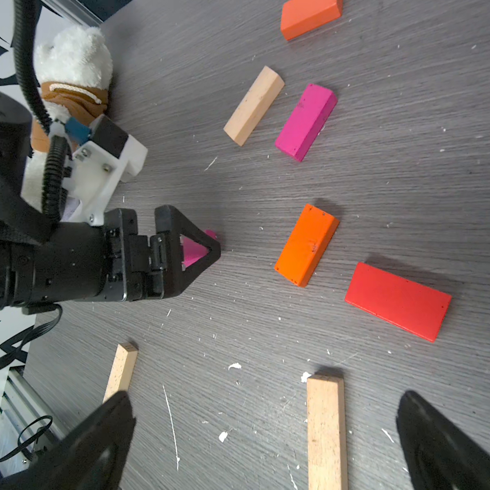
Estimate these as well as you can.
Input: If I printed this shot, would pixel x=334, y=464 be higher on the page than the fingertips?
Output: no
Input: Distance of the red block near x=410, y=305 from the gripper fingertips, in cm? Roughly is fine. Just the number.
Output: 12
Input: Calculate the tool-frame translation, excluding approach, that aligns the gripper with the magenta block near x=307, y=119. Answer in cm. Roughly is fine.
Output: 3 to the right, 7 up
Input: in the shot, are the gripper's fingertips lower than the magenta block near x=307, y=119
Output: yes
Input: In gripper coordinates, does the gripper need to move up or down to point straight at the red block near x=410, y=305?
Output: down
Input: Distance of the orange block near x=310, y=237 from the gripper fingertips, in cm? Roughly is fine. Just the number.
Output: 15
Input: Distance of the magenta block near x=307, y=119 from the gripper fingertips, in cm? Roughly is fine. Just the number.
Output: 22
